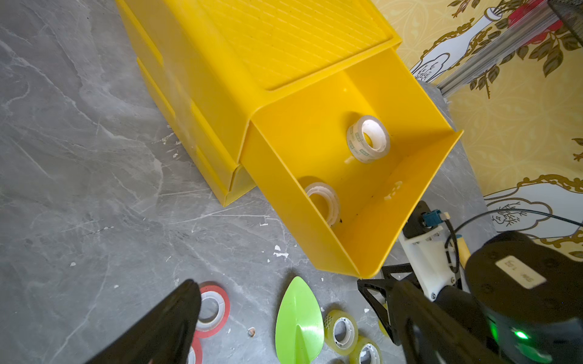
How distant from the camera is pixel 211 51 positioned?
116mm

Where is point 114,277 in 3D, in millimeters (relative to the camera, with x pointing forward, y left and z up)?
(234, 206, -109)

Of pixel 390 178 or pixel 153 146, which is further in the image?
pixel 153 146

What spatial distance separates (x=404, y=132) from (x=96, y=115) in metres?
0.41

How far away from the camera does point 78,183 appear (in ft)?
0.82

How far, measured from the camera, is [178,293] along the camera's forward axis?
85mm

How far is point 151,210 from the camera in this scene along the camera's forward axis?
0.884 feet

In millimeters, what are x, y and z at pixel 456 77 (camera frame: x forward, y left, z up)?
(676, -547, 309)

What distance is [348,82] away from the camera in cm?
26.0

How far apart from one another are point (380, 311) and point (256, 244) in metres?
0.19

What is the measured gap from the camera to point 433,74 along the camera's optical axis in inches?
26.77

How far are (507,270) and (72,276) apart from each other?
0.40 metres

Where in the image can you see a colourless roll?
[367,138]

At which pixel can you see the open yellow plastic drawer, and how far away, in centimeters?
(416, 195), 14.9 centimeters

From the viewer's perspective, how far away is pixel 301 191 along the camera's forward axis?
0.12 metres

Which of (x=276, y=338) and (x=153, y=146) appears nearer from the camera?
(x=276, y=338)

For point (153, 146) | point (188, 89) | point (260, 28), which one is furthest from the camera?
point (153, 146)

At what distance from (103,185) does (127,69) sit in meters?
0.18

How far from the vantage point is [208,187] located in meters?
0.30
